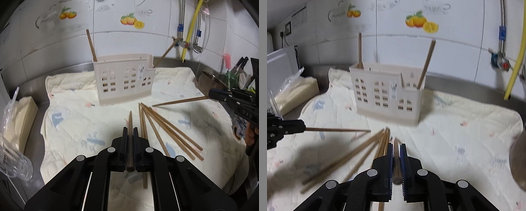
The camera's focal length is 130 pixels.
pixel x=438, y=141 range from camera: 30.2 centimetres
camera depth of pixel x=439, y=77: 36.9 centimetres
pixel x=396, y=52 z distance from camera: 40.2 centimetres
camera range gap pixel x=408, y=76 over pixel x=446, y=180: 12.7 centimetres
pixel x=495, y=110 depth: 32.6 centimetres
pixel x=505, y=99 depth from viewpoint: 30.7 centimetres
